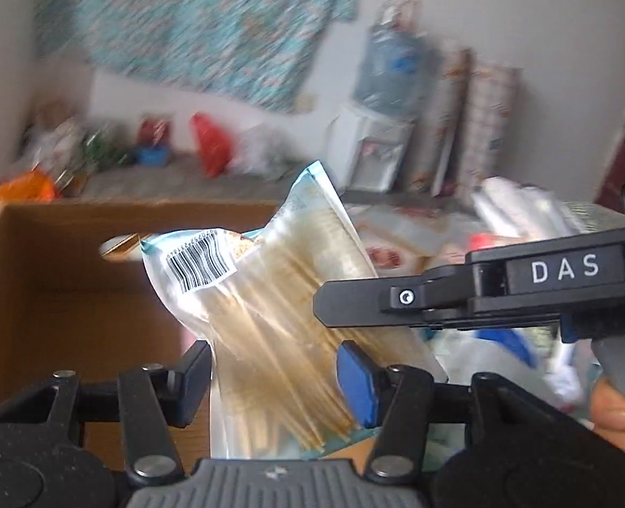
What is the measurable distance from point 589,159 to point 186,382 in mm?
3153

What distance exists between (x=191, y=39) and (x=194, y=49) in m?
0.051

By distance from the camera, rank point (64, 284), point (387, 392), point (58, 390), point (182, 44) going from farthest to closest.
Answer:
point (182, 44) → point (64, 284) → point (387, 392) → point (58, 390)

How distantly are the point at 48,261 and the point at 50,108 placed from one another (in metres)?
1.523

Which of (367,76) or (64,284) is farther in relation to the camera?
(367,76)

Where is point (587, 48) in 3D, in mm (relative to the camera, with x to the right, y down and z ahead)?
(1764, -1274, 1852)

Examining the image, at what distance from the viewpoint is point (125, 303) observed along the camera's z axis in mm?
403

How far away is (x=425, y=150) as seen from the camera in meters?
1.917

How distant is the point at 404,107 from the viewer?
5.576 ft

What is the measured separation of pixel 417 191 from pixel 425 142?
26.2 cm

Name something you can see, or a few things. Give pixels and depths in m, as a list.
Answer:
- open cardboard box (18,297): 0.342 m
- noodle packet (270,318): 0.149 m

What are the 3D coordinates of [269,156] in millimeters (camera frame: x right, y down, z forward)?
(-191, -438, 1777)

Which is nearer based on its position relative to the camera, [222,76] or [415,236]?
[415,236]

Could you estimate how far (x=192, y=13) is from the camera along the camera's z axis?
1.431 meters

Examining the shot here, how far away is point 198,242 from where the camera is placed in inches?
6.16

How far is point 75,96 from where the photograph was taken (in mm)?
1494

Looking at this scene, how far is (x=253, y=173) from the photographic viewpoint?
1752 millimetres

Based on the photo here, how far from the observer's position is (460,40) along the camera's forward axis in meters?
1.736
